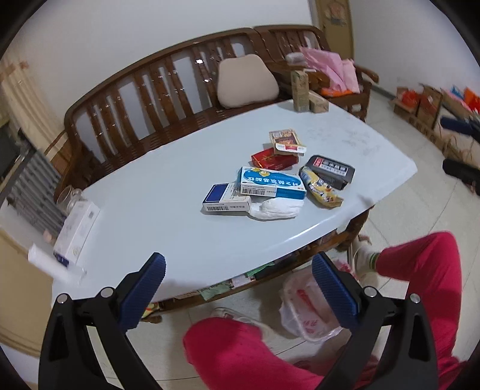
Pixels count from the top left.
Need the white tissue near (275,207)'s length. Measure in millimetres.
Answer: About 89 millimetres.
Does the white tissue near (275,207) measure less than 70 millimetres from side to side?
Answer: Yes.
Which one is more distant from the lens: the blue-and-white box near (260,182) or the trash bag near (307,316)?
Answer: The trash bag.
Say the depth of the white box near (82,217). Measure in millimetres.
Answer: About 372 millimetres.
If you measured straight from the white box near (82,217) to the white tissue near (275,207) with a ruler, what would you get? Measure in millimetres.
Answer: About 497 millimetres.
